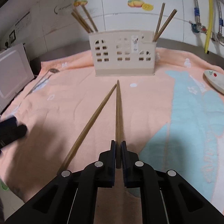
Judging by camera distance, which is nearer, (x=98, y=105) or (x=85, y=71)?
(x=98, y=105)

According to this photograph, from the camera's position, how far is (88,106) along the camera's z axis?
219 mm

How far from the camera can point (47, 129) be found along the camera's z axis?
0.185 m

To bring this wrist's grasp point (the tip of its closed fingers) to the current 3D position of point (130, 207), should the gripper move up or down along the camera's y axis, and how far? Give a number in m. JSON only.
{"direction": "down", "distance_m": 0.066}

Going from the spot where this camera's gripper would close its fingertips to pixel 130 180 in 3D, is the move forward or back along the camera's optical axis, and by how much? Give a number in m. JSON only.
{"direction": "back", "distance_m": 0.064}

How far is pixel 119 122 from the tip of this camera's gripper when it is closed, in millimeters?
58

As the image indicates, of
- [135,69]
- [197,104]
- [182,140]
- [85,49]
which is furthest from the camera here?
[85,49]

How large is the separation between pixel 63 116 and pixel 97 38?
0.225 m

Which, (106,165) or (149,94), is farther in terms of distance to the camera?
(149,94)

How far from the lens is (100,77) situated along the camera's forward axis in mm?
316

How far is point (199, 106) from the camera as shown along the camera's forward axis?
185 mm

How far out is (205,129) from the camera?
0.140m

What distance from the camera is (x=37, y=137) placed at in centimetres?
17.2

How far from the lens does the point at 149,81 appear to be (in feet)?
0.906

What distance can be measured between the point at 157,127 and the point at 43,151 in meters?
0.201

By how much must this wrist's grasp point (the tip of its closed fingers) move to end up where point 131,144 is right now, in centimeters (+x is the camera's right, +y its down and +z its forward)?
(2.1, 0.4, 2.0)

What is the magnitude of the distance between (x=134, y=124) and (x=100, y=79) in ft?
0.634

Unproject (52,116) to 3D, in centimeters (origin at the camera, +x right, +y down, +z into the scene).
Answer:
(-13.2, 0.9, 21.0)

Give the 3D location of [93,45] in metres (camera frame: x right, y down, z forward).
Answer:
(-0.054, -0.194, 0.262)

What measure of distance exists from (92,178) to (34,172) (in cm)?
14.1

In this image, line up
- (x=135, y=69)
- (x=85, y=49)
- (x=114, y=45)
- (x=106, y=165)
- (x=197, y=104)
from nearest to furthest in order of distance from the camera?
1. (x=106, y=165)
2. (x=197, y=104)
3. (x=114, y=45)
4. (x=135, y=69)
5. (x=85, y=49)

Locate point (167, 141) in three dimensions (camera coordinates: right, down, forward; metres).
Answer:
(0.083, 0.044, 0.141)

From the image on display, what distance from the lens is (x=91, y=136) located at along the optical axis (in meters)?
0.164

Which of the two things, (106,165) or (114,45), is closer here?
(106,165)

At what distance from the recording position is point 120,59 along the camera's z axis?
0.930ft

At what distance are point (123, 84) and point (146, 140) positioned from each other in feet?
0.574

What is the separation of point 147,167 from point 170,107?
16.1cm
